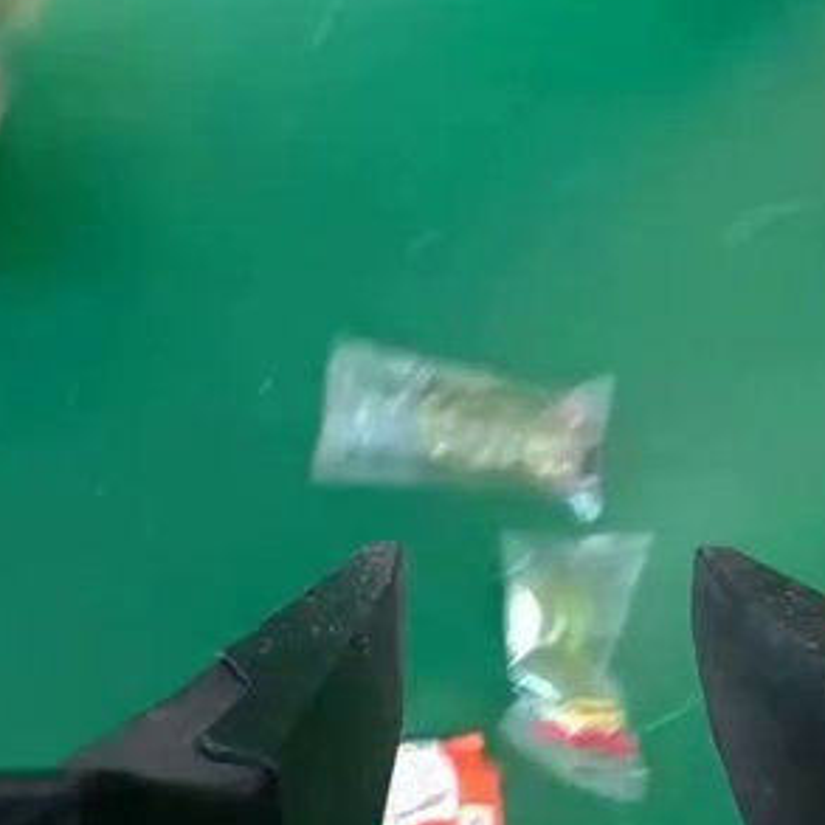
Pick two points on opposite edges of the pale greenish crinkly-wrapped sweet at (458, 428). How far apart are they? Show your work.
Real span ≈ 7.7 cm
Edges: (324, 408), (599, 449)
Span in pixels = √((599 - 324)² + (449 - 408)²) = 278 px
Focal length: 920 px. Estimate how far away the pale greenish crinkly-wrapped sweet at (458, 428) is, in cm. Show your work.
Depth = focal length · real span / span in pixels = 920 · 7.7 / 278 = 25.5 cm
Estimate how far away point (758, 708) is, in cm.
8.7
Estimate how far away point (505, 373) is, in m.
0.258
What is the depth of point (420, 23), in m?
0.268
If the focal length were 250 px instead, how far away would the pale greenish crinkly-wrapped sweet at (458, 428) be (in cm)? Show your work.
Depth = focal length · real span / span in pixels = 250 · 7.7 / 278 = 6.9 cm
